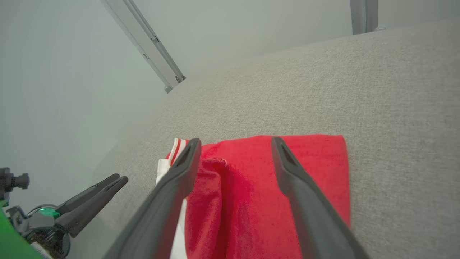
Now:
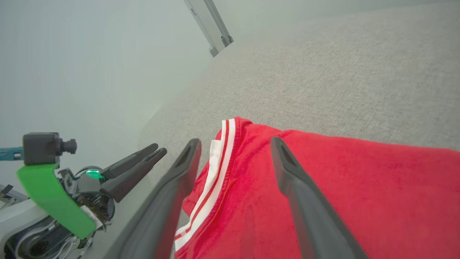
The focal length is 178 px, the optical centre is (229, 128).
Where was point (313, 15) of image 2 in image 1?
[250, 55]
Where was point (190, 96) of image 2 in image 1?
[143, 130]
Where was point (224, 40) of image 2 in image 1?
[178, 79]
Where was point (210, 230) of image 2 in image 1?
hidden
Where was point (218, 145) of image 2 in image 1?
[165, 164]
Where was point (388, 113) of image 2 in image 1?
[290, 118]
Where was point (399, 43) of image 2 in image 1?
[298, 70]
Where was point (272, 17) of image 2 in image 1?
[217, 58]
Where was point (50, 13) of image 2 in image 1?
out of view
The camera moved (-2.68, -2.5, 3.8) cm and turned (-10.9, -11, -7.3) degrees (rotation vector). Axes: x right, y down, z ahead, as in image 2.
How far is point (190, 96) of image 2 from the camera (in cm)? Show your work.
Match in image 1: (143, 130)
Lens distortion: small
With the camera's turn undone = (143, 130) rotated by (10.9, 11, 7.3) degrees = (183, 88)
Shift in y = 88 - 96 = -8 px, too small to triangulate
Depth ~ 41.3 cm
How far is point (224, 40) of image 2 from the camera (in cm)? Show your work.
Match in image 1: (178, 79)
Lens distortion: small
With the camera's turn undone = (178, 79) rotated by (10.9, 11, 7.3) degrees = (220, 38)
Shift in x = 220 - 224 = -4 px, too small to triangulate
Depth ~ 110.4 cm
